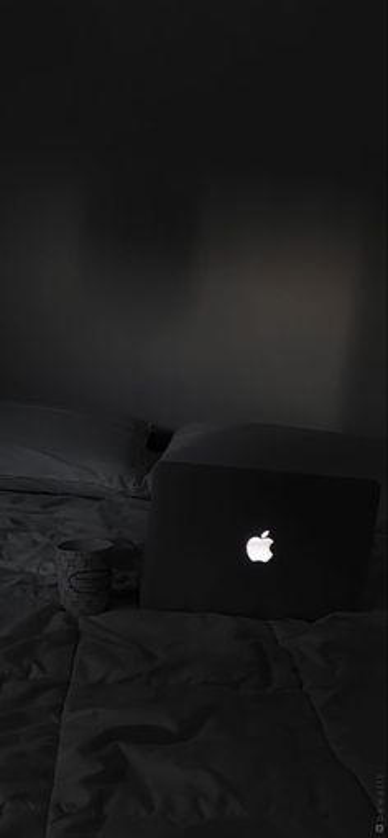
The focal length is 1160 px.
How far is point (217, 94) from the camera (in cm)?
135.1
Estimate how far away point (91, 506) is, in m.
1.699
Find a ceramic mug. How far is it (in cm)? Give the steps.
Pixel: (84, 575)
Opposite edges: (84, 539), (84, 613)
Apparent span = 613 - 539 = 74 px
Actual span: about 10.3 cm
Depth = focal length * actual span / apparent span = 1160 * 10.3 / 74 = 161.5 cm
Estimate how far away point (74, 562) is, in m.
1.620
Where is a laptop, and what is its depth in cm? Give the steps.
Pixel: (257, 541)
Opposite edges: (147, 541), (370, 541)
Apparent span = 370 - 147 = 223 px
Actual span: about 30.9 cm
Depth = focal length * actual span / apparent span = 1160 * 30.9 / 223 = 160.7 cm
